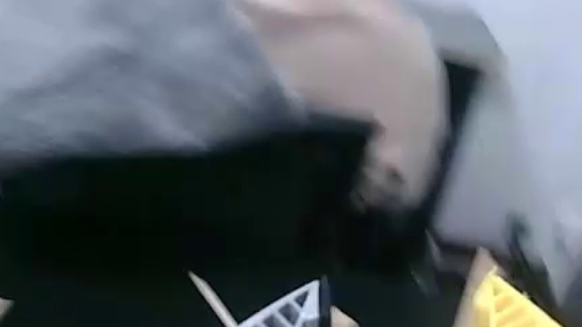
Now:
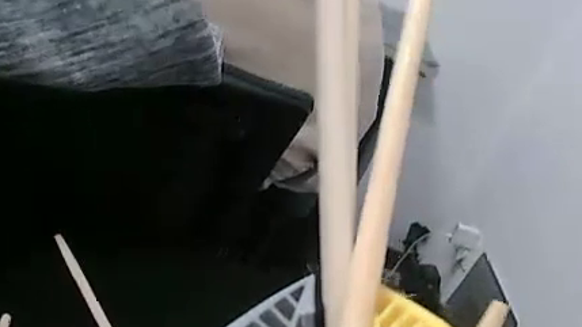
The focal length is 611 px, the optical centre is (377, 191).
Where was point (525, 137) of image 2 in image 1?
out of view
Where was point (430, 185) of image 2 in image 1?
[521, 182]
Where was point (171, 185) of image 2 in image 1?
[275, 214]
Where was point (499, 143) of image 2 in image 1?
out of view
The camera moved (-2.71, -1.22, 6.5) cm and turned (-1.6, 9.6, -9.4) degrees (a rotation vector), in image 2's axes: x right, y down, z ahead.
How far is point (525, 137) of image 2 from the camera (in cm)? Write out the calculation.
Match in image 1: out of view, so can't triangulate
Estimated depth: about 125.2 cm
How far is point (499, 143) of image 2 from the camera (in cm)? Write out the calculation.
Match in image 1: out of view, so can't triangulate
Estimated depth: about 132.5 cm
